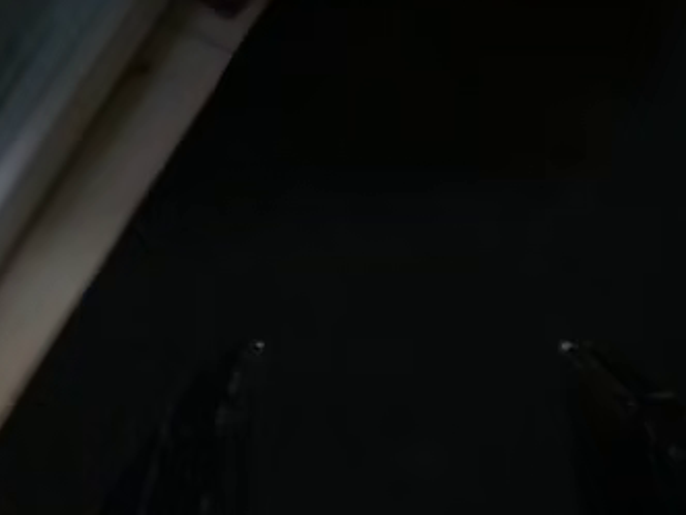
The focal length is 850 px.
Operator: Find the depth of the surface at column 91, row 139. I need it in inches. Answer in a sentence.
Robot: From where the picture was taken, the surface at column 91, row 139 is about 26.4 inches away.
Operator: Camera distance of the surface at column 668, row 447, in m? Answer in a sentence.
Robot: The distance between the lens and the surface at column 668, row 447 is 0.083 metres.
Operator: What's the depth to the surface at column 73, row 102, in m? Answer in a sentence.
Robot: From where the picture was taken, the surface at column 73, row 102 is about 0.631 metres away.
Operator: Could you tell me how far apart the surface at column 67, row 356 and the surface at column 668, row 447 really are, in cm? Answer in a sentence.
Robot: From the surface at column 67, row 356 to the surface at column 668, row 447 it is 58.0 centimetres.
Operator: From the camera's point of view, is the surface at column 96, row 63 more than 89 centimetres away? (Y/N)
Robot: N
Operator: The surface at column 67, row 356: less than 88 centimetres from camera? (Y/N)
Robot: Y
